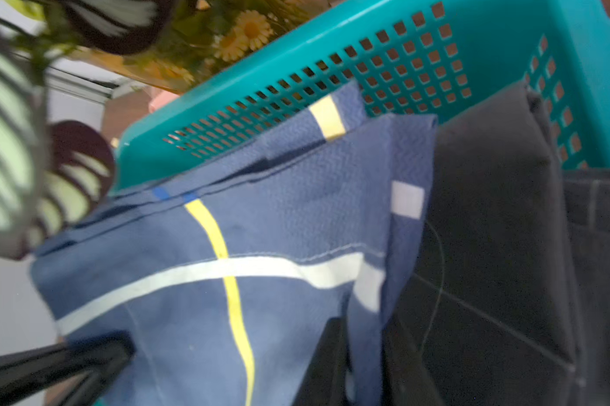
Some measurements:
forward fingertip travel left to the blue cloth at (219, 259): 46 mm
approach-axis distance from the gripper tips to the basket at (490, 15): 95 mm
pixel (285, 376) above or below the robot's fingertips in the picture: Below
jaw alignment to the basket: Right 70 mm / up 85 mm
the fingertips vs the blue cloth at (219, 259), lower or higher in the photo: Lower
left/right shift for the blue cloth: Left 61 mm
